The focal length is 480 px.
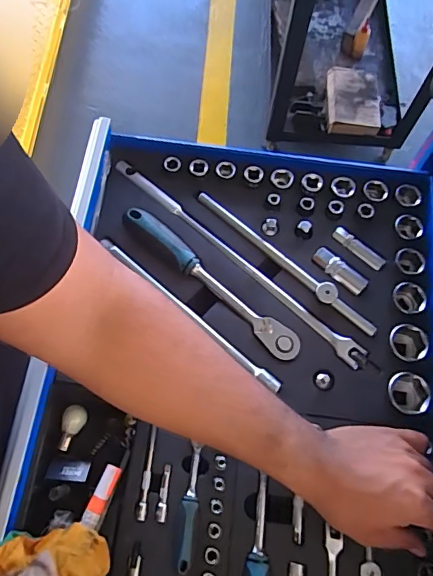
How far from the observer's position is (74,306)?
0.32 meters

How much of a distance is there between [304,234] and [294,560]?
32.8cm

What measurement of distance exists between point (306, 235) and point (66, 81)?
162.2 centimetres

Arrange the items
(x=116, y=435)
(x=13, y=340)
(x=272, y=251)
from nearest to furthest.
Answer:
(x=13, y=340) < (x=116, y=435) < (x=272, y=251)

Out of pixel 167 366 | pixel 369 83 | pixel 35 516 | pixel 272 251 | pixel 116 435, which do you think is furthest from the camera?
pixel 369 83

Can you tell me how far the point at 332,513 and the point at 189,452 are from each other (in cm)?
13.8

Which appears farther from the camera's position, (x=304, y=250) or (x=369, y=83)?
(x=369, y=83)

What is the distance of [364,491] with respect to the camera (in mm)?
389

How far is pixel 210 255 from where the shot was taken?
536 mm

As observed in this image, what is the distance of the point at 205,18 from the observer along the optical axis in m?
1.98

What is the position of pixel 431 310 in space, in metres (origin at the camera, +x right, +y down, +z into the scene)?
(0.229, 0.023, 0.514)

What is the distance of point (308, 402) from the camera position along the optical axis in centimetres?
48.5

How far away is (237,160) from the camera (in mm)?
570

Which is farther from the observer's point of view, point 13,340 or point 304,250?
point 304,250

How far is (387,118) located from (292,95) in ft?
1.17

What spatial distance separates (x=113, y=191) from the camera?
1.852 ft

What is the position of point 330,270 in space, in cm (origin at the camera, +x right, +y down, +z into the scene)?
(12.7, -2.1, 54.0)

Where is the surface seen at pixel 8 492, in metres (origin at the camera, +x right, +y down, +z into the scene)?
(-0.178, 0.175, 0.411)

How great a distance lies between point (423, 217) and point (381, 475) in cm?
30.7

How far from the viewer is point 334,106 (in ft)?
5.58

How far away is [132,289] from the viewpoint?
340mm

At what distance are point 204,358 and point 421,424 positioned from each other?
0.25 meters

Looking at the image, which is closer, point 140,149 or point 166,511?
point 166,511
